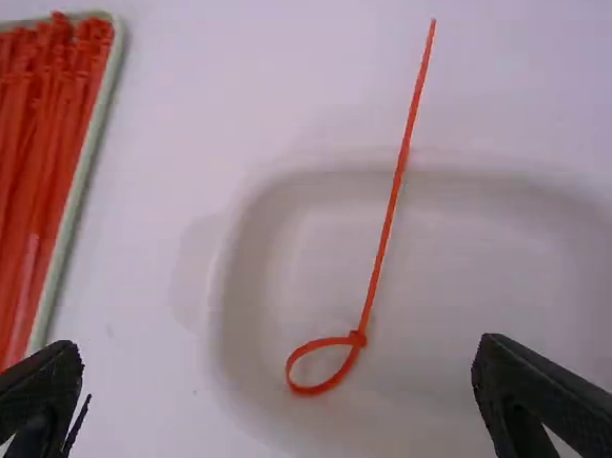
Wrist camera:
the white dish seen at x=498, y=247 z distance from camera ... 21.0 centimetres
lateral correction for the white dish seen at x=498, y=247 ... 11.2 centimetres right
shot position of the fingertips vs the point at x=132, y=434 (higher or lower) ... higher
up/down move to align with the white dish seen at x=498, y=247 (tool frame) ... 3.6 centimetres down
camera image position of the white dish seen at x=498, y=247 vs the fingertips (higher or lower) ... higher
